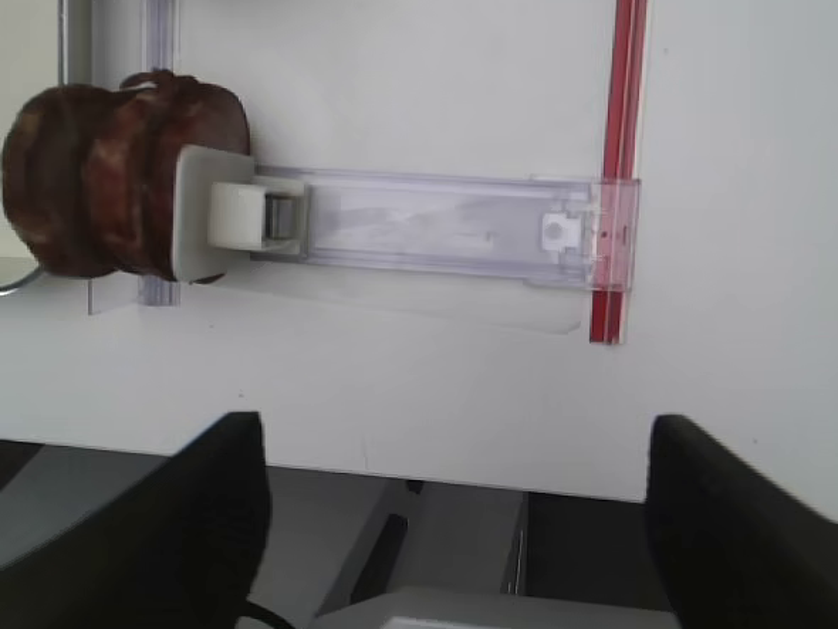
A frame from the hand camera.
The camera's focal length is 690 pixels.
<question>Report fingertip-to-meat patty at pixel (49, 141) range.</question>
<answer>approximately 15.0 cm</answer>
